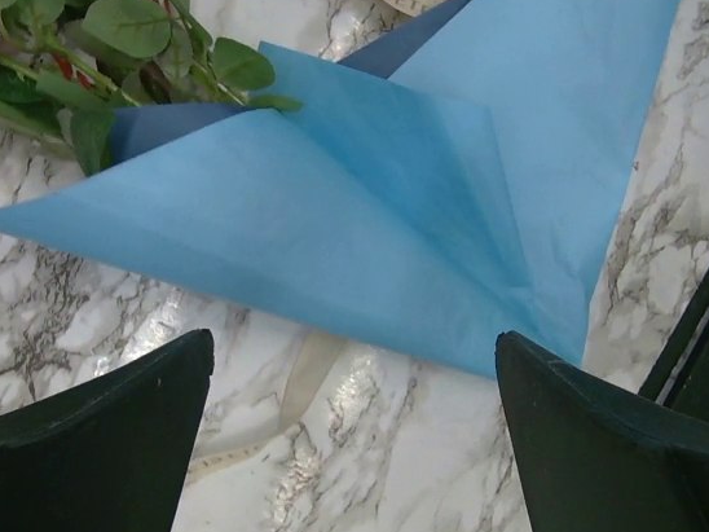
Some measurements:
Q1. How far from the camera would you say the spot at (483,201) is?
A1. 32.0 centimeters

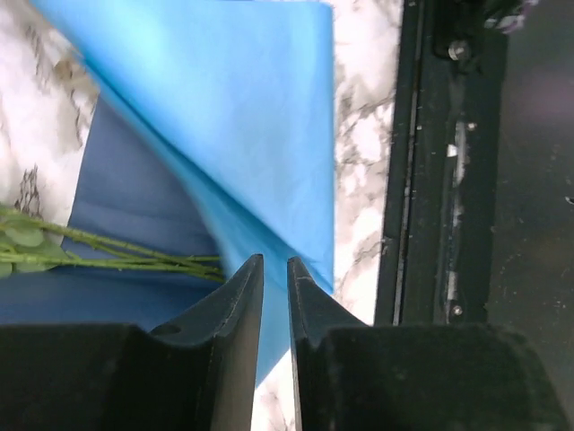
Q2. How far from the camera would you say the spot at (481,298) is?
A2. 45.7 centimeters

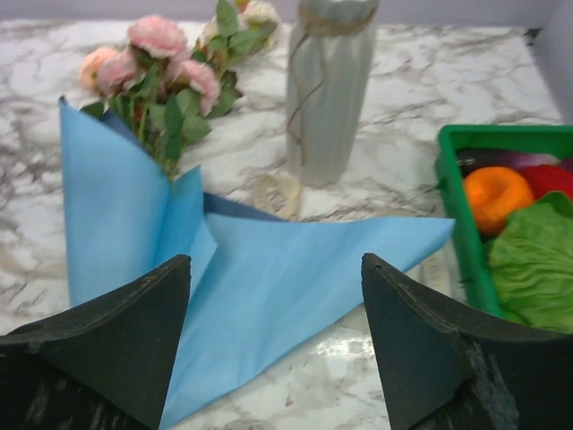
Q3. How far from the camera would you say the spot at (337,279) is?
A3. 33.3 centimeters

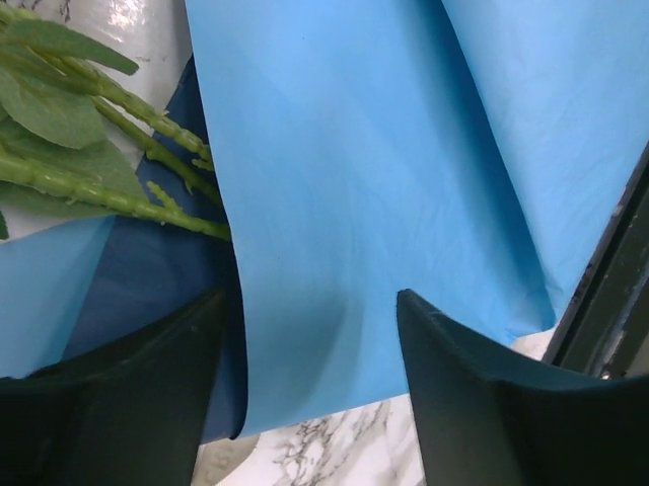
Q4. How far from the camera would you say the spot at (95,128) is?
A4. 11.7 centimeters

